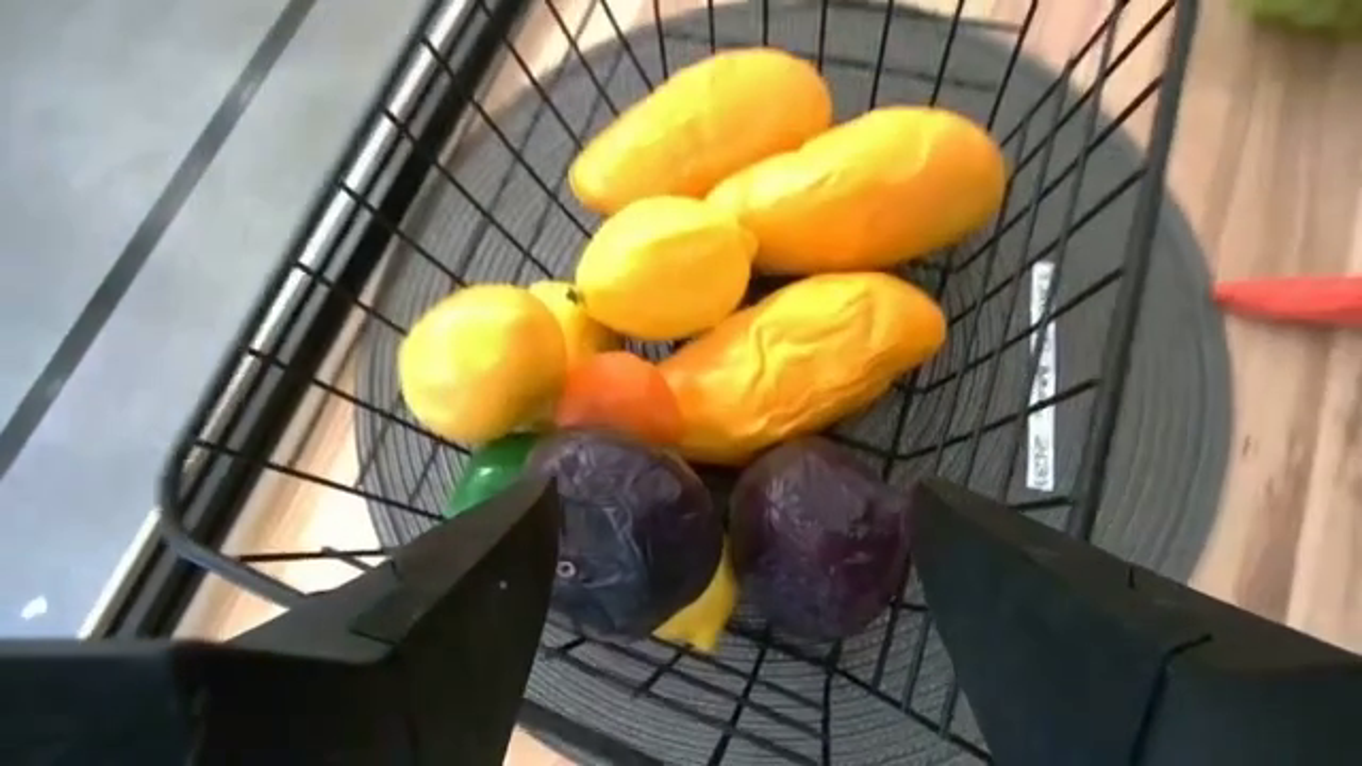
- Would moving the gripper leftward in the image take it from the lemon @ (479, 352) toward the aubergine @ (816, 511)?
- No
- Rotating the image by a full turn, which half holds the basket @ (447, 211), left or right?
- Left
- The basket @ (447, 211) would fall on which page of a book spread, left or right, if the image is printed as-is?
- Left
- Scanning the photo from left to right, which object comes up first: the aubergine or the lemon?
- The lemon
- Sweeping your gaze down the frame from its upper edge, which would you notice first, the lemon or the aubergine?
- The lemon
